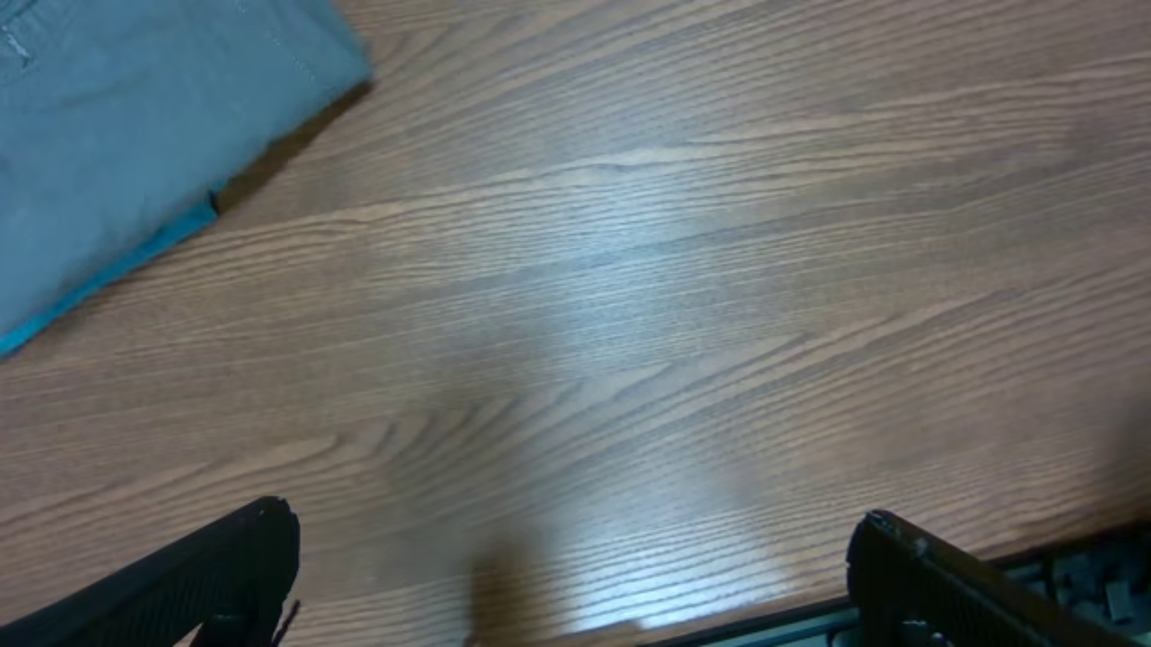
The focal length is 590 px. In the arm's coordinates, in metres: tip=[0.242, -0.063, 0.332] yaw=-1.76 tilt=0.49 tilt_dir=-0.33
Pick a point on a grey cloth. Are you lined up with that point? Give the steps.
Grey cloth: pixel (157, 87)
Spot straight below the gripper: (543, 382)
Gap right in the picture ≈ -0.237 m
Gap up in the picture ≈ 0.184 m
Picture right, in the arm's axes = (cos(yaw), sin(yaw)) = (cos(-1.76), sin(-1.76)) = (-0.188, -0.982)
Picture up, in the arm's axes = (-sin(yaw), cos(yaw)) = (0.982, -0.188)
Move = gap right · picture right + gap up · picture up = -0.237 · (-0.188, -0.982) + 0.184 · (0.982, -0.188) = (0.225, 0.198) m
Target = tip + move = (0.242, -0.063) + (0.225, 0.198) = (0.467, 0.135) m
Distance to move = √(0.225² + 0.198²) = 0.300 m
Lined up (within 0.02 m)? 0.300 ≥ 0.02, so no
